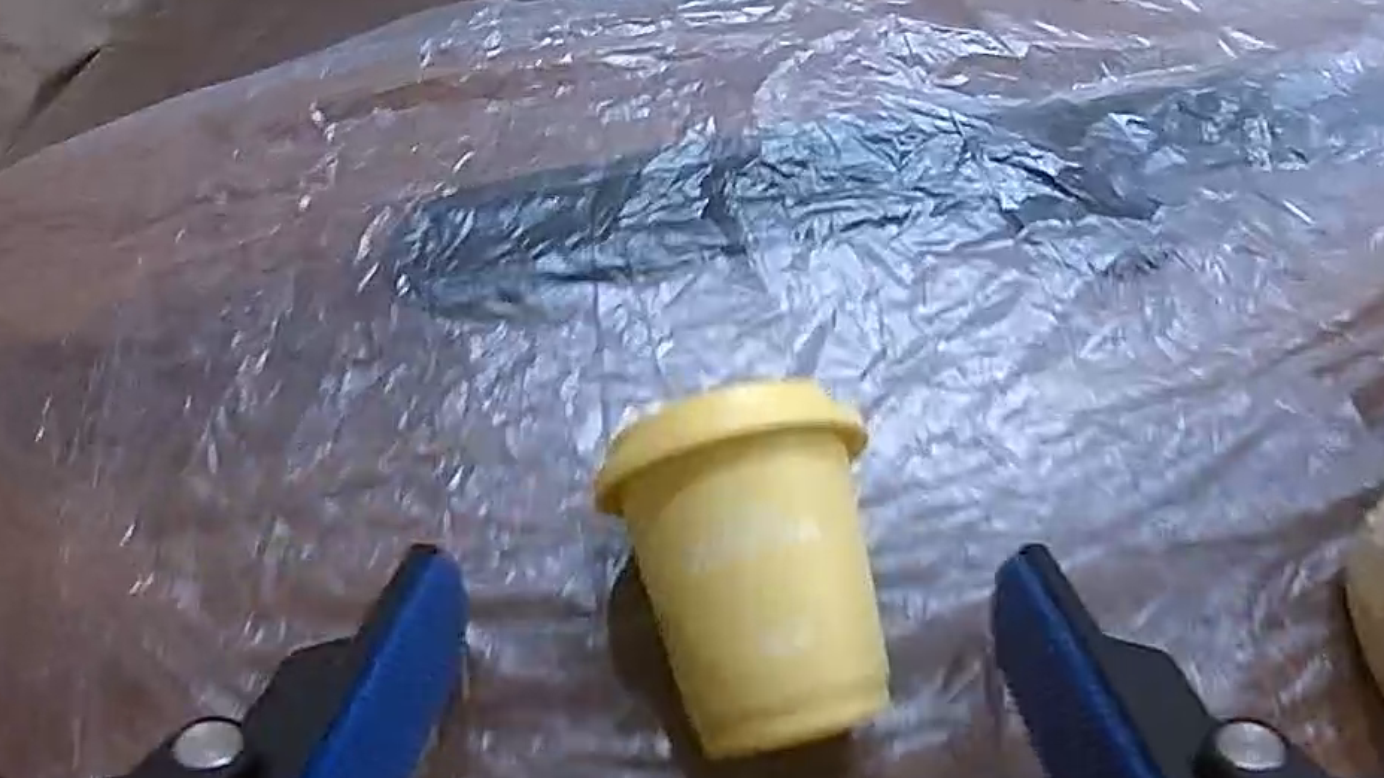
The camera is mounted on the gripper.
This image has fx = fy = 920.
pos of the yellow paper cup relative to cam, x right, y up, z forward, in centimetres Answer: (0.3, -2.5, 10.2)
